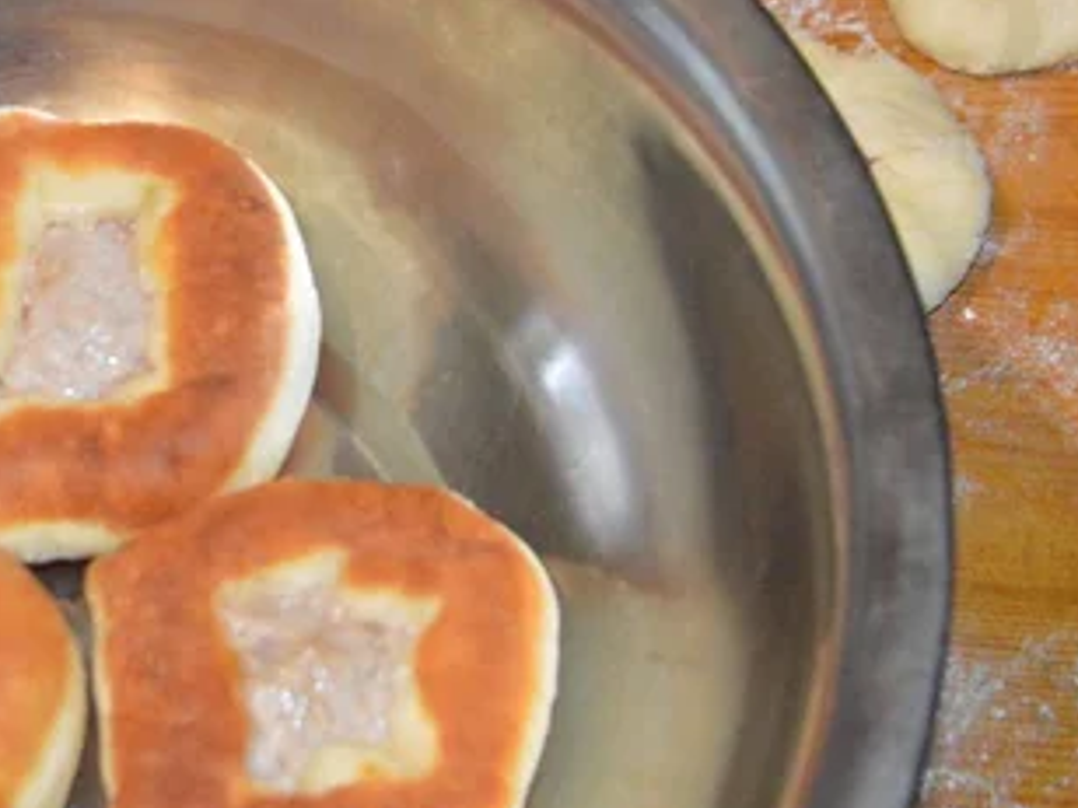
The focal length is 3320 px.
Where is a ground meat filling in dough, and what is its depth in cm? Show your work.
Location: (316, 673)
Edges: (295, 792), (316, 582)
Size in pixels = sqrt((316 - 295)^2 + (792 - 582)^2) = 211 px
Physical size: about 4.0 cm
Distance from the camera = focal length * physical size / size in pixels = 3320 * 4.0 / 211 = 62.9 cm
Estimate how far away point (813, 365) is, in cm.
59.4
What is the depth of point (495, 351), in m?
0.697
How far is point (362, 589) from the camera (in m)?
0.636
